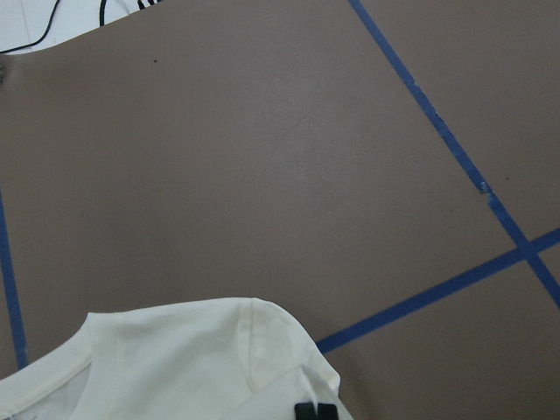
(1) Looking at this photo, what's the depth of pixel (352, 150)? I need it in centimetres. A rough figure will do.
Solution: Around 36 cm.
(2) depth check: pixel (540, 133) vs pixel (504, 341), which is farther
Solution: Pixel (540, 133).
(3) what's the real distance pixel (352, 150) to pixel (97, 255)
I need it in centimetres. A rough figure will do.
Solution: Around 24 cm.
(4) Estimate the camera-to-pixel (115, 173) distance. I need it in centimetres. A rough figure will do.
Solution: Around 38 cm.
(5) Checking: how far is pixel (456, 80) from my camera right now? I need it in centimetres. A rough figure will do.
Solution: Around 37 cm.
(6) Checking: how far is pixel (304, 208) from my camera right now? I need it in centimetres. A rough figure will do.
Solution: Around 34 cm.
